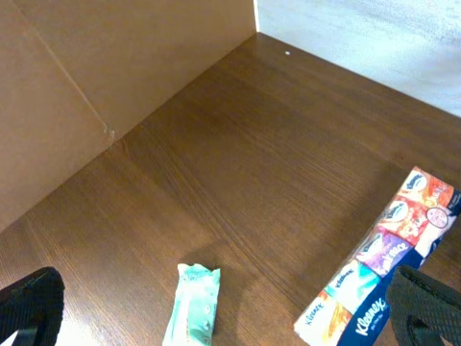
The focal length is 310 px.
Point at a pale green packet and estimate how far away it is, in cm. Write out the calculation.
Location: (193, 316)
Edge pixels: (174, 303), (215, 310)
Apparent span = √((215 - 174)² + (310 - 303)²) = 42 px
Actual span ≈ 5.4 cm
Distance = focal length · actual span / apparent span = 310 · 5.4 / 42 = 39.9 cm
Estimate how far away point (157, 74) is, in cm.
60.4
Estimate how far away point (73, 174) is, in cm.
58.7
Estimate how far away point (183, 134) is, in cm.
60.0
